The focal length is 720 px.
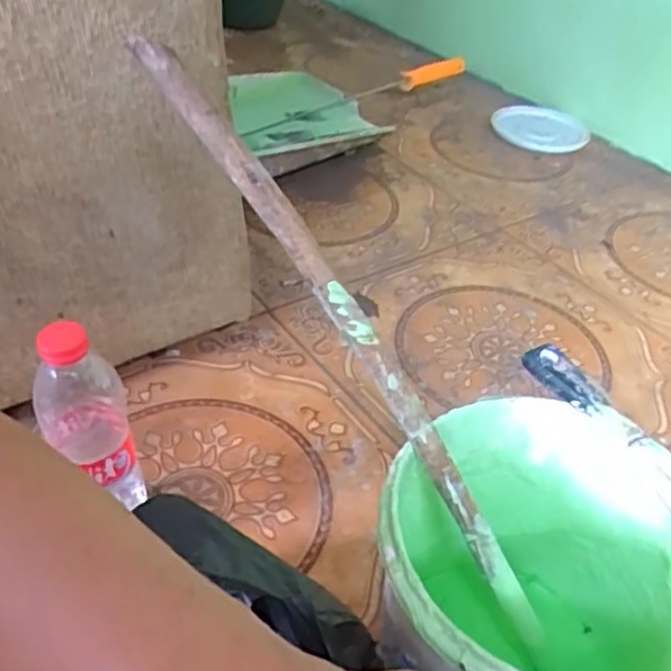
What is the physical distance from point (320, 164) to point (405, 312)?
368mm

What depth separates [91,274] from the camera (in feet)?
2.00

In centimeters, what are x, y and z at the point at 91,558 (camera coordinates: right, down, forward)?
(-7.6, 7.0, 22.5)

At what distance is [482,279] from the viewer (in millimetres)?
946

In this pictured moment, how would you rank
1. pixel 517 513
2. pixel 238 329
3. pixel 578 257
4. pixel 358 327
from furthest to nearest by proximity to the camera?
1. pixel 578 257
2. pixel 238 329
3. pixel 517 513
4. pixel 358 327

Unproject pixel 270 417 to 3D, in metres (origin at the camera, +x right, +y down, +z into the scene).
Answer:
(-0.066, 0.083, 0.735)

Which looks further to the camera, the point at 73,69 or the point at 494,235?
the point at 494,235

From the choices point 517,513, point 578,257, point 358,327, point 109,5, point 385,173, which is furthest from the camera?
point 385,173

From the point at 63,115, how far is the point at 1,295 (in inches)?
6.19

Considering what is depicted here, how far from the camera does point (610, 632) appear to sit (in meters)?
0.56

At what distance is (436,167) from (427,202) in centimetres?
12.9

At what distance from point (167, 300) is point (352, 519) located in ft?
0.87

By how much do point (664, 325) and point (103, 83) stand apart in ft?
2.37

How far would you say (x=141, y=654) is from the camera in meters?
0.22

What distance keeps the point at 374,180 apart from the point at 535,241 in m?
0.27

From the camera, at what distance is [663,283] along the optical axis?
3.224ft

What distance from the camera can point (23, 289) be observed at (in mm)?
585

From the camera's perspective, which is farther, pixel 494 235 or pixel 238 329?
pixel 494 235

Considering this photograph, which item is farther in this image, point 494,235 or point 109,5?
point 494,235

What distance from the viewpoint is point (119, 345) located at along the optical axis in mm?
677

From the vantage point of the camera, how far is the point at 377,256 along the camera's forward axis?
3.204 feet

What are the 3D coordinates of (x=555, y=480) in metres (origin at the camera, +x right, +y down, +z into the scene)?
(0.164, 0.108, 0.536)

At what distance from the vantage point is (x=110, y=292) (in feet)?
2.08
